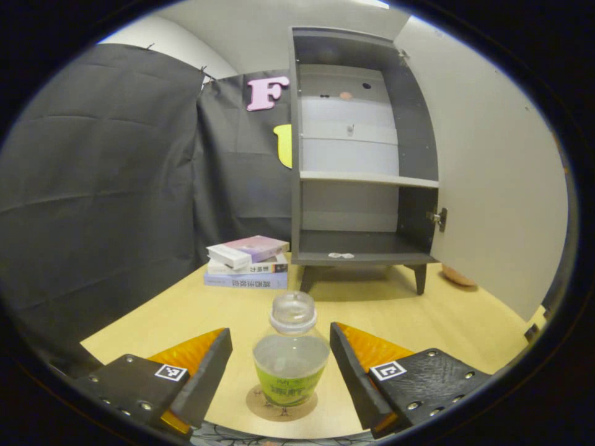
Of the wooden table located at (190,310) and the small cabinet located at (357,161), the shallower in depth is the wooden table.
